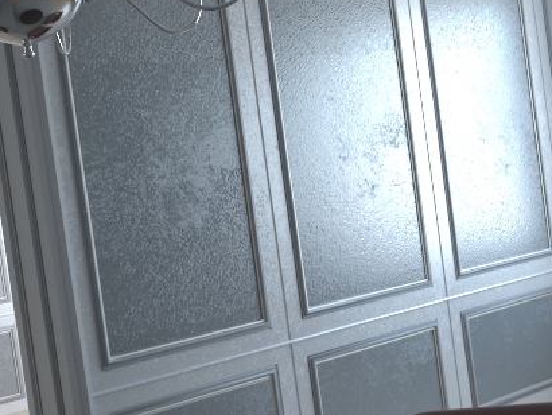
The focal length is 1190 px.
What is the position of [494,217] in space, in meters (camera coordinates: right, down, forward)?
(1.09, 0.05, 5.89)

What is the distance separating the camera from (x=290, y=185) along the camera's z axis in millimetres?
4956

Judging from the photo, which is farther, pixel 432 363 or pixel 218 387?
pixel 432 363

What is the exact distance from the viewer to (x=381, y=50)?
5416 millimetres

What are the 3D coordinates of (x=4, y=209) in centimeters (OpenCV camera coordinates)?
(-99, 1, 440)

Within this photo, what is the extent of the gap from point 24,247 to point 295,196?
3.94ft

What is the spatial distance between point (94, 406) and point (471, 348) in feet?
7.03

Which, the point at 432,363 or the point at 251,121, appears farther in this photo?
the point at 432,363

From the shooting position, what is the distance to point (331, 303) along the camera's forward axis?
5.08 m

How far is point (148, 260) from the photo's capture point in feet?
14.6

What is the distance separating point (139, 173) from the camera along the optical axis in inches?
176

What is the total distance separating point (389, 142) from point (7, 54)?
1887 millimetres

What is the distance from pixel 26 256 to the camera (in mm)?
4330

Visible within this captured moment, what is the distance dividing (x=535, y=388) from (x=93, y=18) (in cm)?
302

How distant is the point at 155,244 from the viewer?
449 cm

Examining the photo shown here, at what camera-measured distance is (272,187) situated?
16.1 ft

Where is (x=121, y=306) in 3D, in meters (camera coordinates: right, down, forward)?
(-0.56, 0.36, 4.37)

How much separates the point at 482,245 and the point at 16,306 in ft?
7.92

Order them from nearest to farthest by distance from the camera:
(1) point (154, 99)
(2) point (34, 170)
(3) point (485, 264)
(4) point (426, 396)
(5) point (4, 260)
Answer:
(2) point (34, 170) → (1) point (154, 99) → (4) point (426, 396) → (3) point (485, 264) → (5) point (4, 260)

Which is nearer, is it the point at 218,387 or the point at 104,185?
the point at 104,185

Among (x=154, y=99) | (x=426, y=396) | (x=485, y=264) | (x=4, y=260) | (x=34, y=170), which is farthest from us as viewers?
(x=4, y=260)

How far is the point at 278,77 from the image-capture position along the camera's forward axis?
497cm

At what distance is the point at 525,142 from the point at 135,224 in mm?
2500
